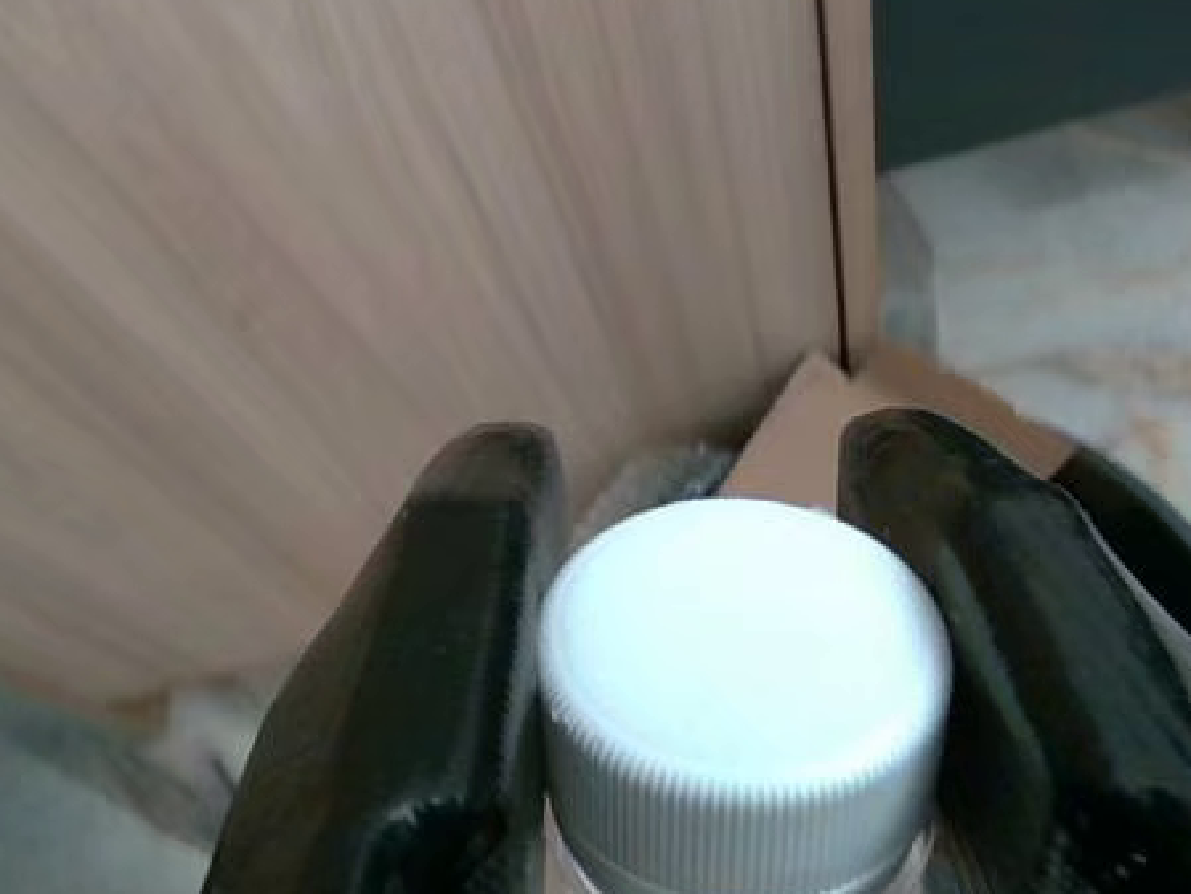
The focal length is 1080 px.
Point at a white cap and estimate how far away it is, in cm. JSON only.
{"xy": [749, 659], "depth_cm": 7.0}
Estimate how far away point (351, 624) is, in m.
0.07
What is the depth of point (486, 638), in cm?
6.4
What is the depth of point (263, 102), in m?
0.34
